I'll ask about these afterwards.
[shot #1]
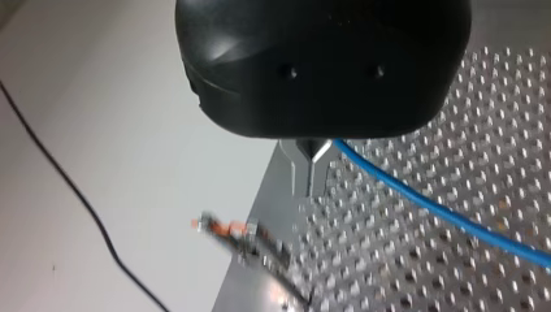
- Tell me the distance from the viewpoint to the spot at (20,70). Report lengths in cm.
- around 63.2 centimeters
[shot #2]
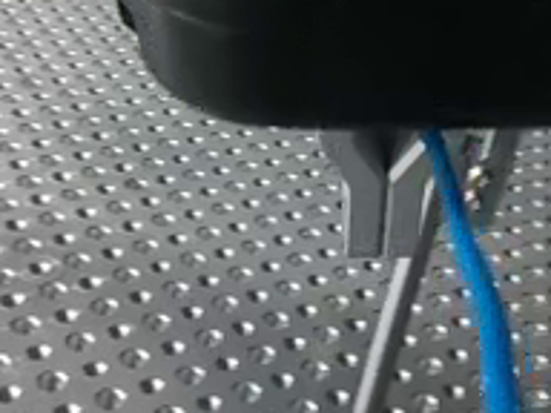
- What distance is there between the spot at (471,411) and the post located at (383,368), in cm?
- around 7.9 centimeters
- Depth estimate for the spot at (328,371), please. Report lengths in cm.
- around 31.2 centimeters
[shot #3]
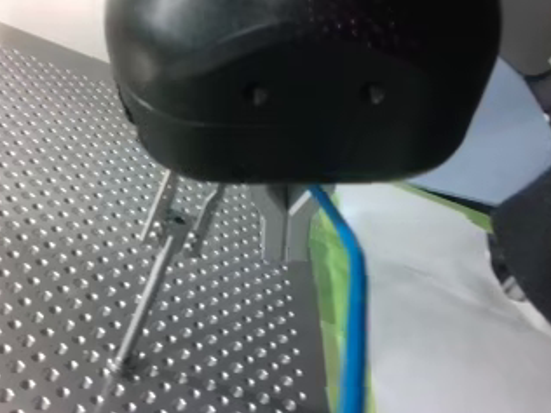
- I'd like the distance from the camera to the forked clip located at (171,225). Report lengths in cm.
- around 27.3 centimeters
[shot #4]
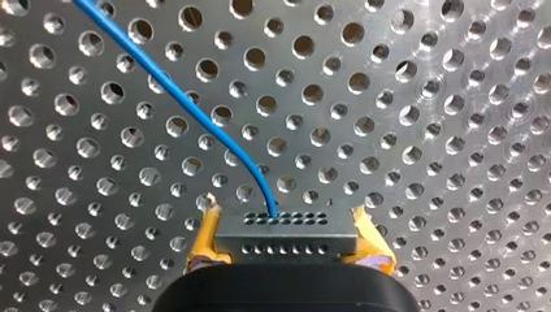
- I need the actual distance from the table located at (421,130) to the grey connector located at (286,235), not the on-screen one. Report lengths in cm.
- around 9.9 centimeters
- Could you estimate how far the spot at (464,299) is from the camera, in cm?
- around 23.1 centimeters
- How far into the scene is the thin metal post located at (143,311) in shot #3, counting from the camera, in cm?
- around 30.6 centimeters
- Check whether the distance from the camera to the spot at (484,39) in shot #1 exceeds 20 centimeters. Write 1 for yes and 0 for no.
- 1
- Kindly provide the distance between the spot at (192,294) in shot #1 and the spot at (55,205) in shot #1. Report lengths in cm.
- around 21.9 centimeters
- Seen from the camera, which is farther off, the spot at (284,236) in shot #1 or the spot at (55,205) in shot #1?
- the spot at (55,205) in shot #1
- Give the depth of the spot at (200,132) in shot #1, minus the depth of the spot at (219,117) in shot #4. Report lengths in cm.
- 31.9 centimeters
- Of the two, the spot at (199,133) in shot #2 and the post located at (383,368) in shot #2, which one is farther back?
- the spot at (199,133) in shot #2
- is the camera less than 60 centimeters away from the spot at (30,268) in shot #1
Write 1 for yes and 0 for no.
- 1
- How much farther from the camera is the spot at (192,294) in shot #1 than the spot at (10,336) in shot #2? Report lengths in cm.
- 7.2 centimeters
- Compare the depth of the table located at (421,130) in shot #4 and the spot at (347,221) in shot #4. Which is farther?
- the table located at (421,130) in shot #4
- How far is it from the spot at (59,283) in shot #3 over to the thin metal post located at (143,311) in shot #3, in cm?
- around 9.6 centimeters
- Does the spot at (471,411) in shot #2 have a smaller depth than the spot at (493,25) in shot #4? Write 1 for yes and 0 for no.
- 0
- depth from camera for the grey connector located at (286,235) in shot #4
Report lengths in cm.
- around 11.1 centimeters
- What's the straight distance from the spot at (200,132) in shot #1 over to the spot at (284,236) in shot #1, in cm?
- around 20.2 centimeters
